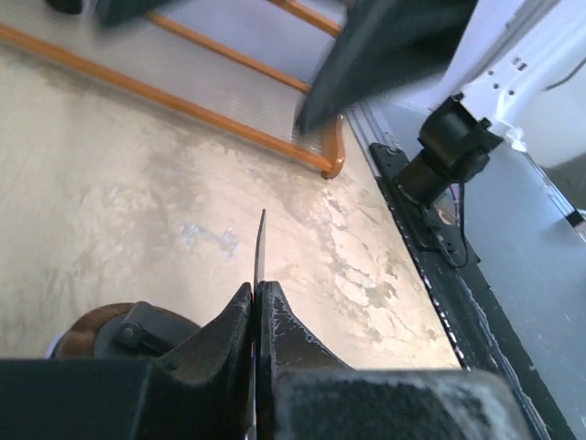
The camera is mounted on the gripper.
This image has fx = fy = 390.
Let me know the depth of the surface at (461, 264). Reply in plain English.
Relative to the camera, the surface at (461, 264) sits at a depth of 52.5 centimeters.

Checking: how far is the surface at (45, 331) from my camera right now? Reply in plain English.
The depth of the surface at (45, 331) is 25.2 centimeters.

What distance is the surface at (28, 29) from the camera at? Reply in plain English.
The surface at (28, 29) appears at a camera distance of 41.5 centimeters.

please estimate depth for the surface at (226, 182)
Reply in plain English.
The depth of the surface at (226, 182) is 42.4 centimeters.

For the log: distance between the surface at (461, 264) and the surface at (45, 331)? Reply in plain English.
A string stretched from the surface at (461, 264) to the surface at (45, 331) would measure 47.2 centimeters.

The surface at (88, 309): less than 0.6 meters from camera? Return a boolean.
true

